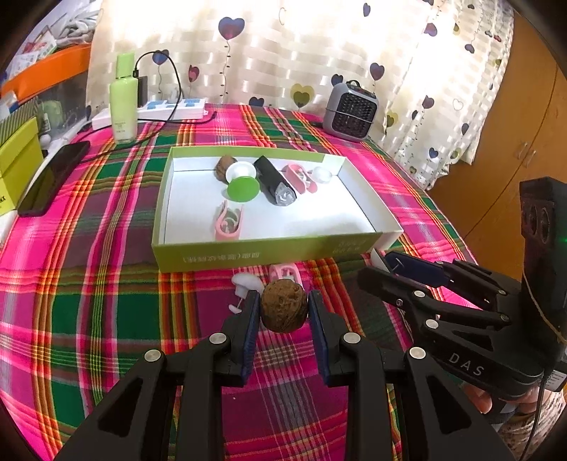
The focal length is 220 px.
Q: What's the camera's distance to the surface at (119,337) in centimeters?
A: 11.3 centimeters
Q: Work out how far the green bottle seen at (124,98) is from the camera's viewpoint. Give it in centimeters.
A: 20.7 centimeters
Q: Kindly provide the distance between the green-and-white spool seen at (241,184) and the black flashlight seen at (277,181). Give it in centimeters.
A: 4.0 centimeters
